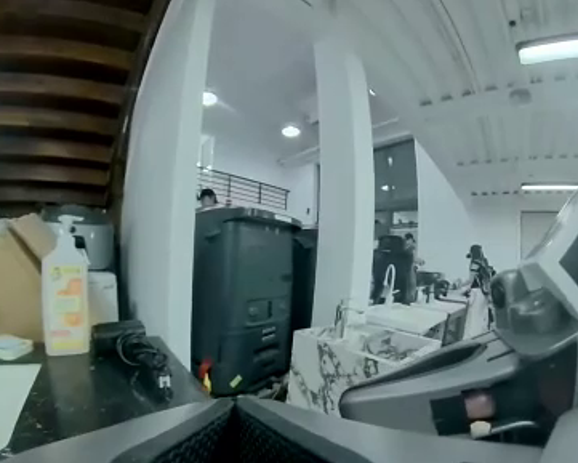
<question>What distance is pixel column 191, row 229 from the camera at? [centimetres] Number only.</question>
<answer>89</answer>
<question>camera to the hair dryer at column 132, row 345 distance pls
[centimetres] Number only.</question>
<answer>36</answer>
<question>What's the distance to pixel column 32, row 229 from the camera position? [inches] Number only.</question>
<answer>15</answer>
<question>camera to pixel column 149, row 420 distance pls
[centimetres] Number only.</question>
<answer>6</answer>
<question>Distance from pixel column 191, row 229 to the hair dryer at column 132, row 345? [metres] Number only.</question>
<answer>0.58</answer>
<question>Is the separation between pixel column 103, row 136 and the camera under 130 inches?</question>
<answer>Yes</answer>
